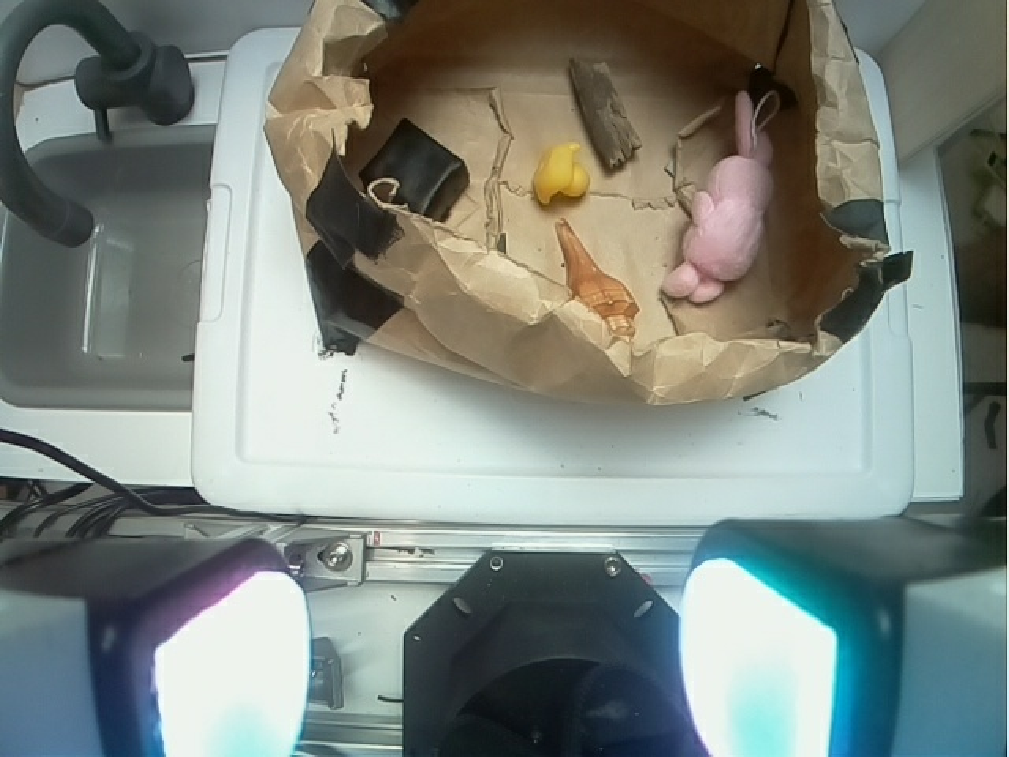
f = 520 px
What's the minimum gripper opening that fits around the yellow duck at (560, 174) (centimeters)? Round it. 3 cm
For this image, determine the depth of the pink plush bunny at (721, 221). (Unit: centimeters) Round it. 26 cm
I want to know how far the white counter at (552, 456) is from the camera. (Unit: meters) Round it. 0.29 m
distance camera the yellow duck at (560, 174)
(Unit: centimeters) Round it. 28 cm
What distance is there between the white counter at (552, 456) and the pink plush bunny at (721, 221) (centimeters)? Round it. 15 cm
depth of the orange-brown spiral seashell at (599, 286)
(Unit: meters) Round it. 0.28 m
